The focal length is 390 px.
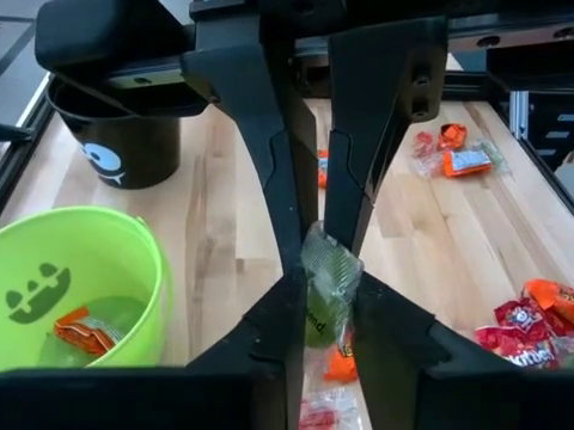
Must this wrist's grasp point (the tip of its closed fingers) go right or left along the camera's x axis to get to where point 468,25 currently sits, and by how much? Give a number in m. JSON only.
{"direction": "right", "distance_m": 0.040}

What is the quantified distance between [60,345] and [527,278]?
0.494 metres

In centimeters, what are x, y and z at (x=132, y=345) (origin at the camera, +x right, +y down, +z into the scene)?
(-10.2, 8.6, 25.5)

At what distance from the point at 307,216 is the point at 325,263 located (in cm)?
2.0

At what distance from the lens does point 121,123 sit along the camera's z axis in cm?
40.3

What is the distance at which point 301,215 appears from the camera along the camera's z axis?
11.5cm

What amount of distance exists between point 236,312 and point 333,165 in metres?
0.308

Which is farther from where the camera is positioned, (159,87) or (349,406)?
(349,406)

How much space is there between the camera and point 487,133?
2.054 feet

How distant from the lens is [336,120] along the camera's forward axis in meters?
0.110

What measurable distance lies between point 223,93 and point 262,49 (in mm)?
17

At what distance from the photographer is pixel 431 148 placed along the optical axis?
0.579 metres

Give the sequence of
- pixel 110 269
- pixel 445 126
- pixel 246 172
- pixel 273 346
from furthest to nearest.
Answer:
1. pixel 445 126
2. pixel 246 172
3. pixel 110 269
4. pixel 273 346

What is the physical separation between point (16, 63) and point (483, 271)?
267.2 centimetres

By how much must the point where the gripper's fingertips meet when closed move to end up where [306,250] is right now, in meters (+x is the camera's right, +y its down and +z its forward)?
(-0.006, -0.010, 0.003)

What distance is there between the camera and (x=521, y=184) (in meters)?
0.548

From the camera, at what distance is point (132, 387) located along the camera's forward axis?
35 millimetres

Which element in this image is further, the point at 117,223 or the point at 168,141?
the point at 168,141

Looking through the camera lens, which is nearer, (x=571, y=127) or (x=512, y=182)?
(x=512, y=182)

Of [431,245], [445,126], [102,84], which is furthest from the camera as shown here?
[445,126]

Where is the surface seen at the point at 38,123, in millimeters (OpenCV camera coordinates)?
(-346, -128, 542)

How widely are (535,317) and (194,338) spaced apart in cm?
34.2

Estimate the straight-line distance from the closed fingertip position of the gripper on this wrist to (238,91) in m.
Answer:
0.062

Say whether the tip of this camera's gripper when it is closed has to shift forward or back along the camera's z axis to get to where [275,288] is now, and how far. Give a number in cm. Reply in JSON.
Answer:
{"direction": "back", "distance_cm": 1.8}

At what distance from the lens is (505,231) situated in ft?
1.594

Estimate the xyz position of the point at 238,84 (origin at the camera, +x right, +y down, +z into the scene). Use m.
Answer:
(-0.014, -0.038, 0.112)

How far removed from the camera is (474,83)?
0.696 m
